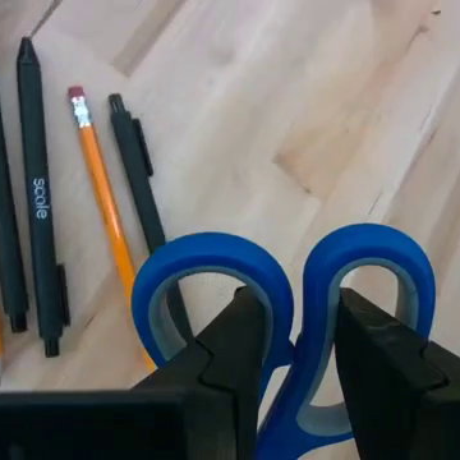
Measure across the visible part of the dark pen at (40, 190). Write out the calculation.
Physical size ≈ 14.5 cm
Opposite edges: (24, 37), (57, 354)
Size in the image = √((57 - 24)² + (354 - 37)²) = 319 px
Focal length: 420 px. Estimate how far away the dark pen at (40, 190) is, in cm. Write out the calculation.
Depth = focal length · physical size / size in the image = 420 · 14.5 / 319 = 19.1 cm
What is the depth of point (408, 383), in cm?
6.2
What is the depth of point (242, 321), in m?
0.083
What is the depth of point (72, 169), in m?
0.199
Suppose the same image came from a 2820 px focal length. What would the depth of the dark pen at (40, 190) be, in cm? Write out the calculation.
Depth = focal length · physical size / size in the image = 2820 · 14.5 / 319 = 128.2 cm
